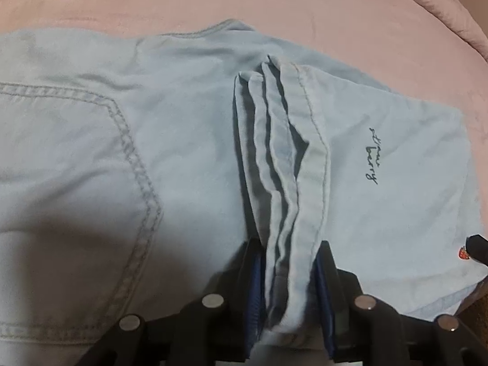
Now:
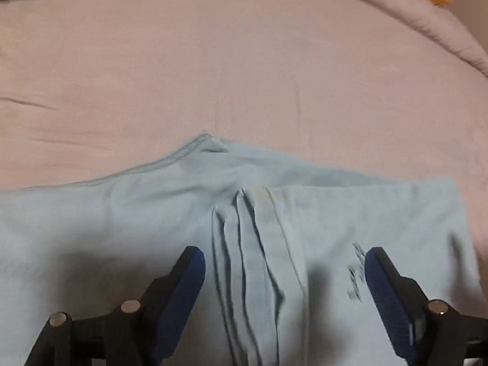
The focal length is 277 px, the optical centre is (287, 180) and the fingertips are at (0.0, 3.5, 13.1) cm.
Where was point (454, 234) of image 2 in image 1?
[458, 156]
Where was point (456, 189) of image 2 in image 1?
[461, 119]
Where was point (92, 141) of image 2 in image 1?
[121, 18]
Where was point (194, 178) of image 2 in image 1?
[222, 44]
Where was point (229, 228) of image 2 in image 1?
[253, 84]
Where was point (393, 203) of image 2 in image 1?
[405, 110]
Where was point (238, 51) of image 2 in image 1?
out of view
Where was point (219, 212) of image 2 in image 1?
[243, 76]
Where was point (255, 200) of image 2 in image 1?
[280, 63]
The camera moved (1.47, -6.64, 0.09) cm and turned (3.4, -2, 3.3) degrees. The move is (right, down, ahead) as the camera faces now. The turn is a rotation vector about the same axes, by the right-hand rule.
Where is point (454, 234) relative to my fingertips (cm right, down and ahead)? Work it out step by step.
Match in image 1: (458, 156)
Lens distortion: too large to triangulate
Estimated depth ≈ 21.1 cm
Right of the camera ≈ 14.8 cm
Down from the camera ≈ 4.8 cm
Offset = (right, down, depth) - fingertips = (14.8, 4.8, 21.1) - (0.0, 3.5, 13.1) = (14.8, 1.3, 8.0) cm
Between the fingers? no
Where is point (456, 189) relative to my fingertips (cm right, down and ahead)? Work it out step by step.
Match in image 1: (461, 119)
Lens distortion: too large to triangulate
Estimated depth ≈ 23.7 cm
Right of the camera ≈ 16.6 cm
Down from the camera ≈ 0.9 cm
Offset = (right, down, depth) - fingertips = (16.6, 0.9, 23.7) - (0.0, 3.5, 13.1) = (16.6, -2.6, 10.6) cm
Between the fingers? no
